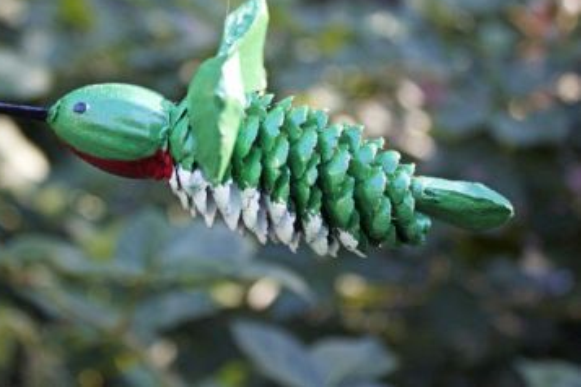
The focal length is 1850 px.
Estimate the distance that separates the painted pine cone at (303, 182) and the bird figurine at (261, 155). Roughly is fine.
12 mm

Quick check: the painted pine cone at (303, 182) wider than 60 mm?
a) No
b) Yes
a)

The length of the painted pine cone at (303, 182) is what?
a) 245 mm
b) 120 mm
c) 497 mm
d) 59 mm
d)

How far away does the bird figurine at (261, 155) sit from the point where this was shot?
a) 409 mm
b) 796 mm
a)

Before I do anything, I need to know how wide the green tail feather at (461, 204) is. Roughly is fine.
10 mm

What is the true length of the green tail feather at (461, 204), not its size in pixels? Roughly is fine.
23 mm

